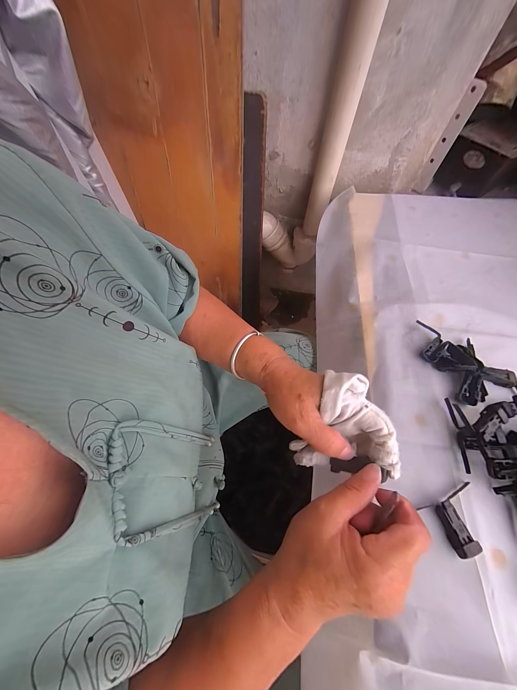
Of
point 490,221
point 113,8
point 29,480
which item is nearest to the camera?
point 29,480

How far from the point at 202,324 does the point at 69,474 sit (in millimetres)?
178

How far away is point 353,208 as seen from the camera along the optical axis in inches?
20.21

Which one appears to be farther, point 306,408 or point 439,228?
point 439,228

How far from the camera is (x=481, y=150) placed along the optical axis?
52.9 cm

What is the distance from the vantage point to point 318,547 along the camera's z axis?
0.560 feet

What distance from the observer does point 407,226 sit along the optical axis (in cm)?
47.8

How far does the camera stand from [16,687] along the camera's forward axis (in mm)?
117

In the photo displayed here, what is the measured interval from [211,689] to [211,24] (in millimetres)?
763

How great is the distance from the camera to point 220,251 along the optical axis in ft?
2.159

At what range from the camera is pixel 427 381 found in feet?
1.109

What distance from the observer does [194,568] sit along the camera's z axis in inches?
12.85

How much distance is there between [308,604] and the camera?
0.551ft

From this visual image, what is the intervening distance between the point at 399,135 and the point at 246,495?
0.749m

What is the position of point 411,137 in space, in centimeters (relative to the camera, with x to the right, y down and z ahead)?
(30.1, -40.8, 49.3)

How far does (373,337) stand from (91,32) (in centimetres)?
66.5

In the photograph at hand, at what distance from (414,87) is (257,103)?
0.274 metres

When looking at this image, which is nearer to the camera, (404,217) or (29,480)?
(29,480)

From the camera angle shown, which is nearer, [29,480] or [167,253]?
[29,480]

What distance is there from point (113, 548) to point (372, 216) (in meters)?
0.601

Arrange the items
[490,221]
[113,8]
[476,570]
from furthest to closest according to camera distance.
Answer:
[490,221] → [113,8] → [476,570]

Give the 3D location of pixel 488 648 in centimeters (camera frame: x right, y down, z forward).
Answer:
(19.8, 26.1, 21.5)

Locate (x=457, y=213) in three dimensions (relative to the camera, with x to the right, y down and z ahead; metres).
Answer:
(0.401, -0.265, 0.504)
